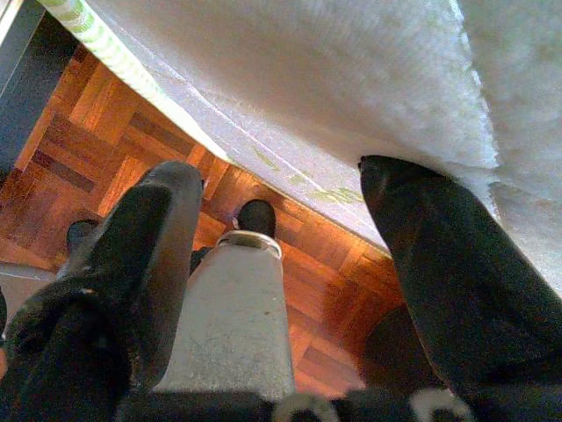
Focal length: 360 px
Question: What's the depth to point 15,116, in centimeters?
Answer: Approx. 61.8 cm.

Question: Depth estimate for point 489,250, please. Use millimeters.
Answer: Approx. 60 mm.

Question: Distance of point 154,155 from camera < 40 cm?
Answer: Nope.

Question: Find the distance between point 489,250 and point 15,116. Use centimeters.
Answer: Approx. 76.8 cm.

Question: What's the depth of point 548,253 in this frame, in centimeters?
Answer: Approx. 9.3 cm.

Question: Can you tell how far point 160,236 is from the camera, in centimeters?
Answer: Approx. 6.4 cm.

